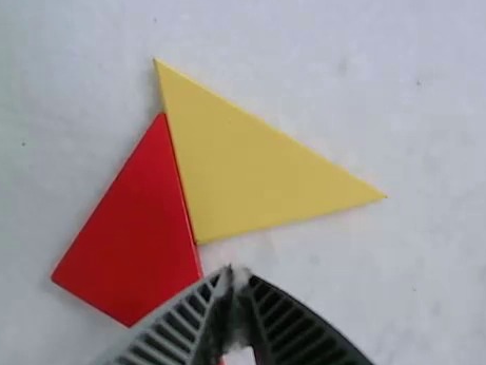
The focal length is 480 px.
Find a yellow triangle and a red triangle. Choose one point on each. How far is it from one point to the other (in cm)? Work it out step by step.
Yellow triangle: pixel (255, 171), depth ≈ 15.7 cm
Red triangle: pixel (133, 242), depth ≈ 15.9 cm
Gap across the image ≈ 4.7 cm
Depth gap = 15.9 - 15.7 = 0.2 cm
Distance = √(gap across the image² + depth gap²) = √(4.7² + 0.2²) = 4.7 cm
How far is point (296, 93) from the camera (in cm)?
16.2
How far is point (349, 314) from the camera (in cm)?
15.8
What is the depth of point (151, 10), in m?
0.17
